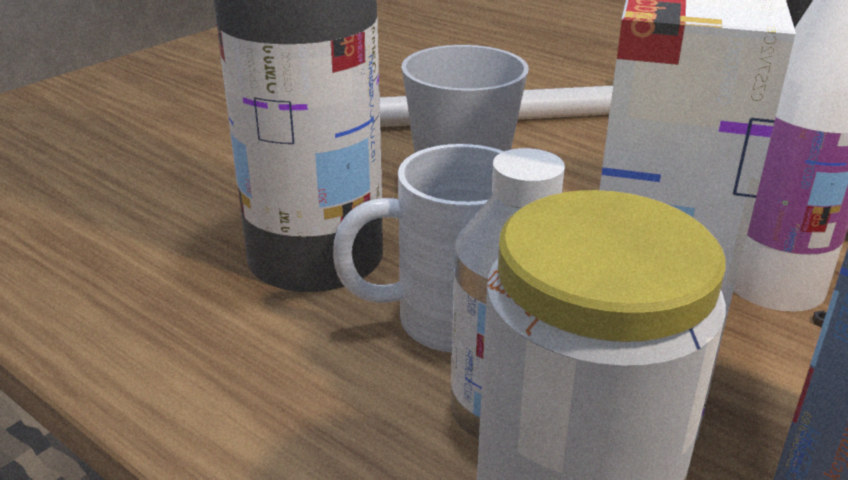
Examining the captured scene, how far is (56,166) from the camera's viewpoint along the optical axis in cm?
65.2

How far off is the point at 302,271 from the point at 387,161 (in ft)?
0.60

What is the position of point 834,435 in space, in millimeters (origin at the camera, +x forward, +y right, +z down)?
(332, 161, 77)

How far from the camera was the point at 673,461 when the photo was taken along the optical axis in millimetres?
297

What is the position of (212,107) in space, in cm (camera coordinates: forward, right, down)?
(75.0, -18.8, -11.8)

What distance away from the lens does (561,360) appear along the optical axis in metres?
0.27

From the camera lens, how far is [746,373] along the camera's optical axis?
0.45 meters

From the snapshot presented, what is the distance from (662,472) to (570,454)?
0.04 metres

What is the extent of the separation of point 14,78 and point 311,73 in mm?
2408

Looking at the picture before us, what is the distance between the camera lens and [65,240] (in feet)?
1.84

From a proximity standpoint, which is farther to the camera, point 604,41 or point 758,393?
point 604,41

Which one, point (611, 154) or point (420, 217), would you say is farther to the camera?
point (420, 217)

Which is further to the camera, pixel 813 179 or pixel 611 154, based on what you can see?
pixel 813 179

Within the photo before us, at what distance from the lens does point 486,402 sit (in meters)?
0.32

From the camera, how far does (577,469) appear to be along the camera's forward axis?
290 millimetres

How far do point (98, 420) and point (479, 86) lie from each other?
34.6 cm

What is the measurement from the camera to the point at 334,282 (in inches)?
20.19
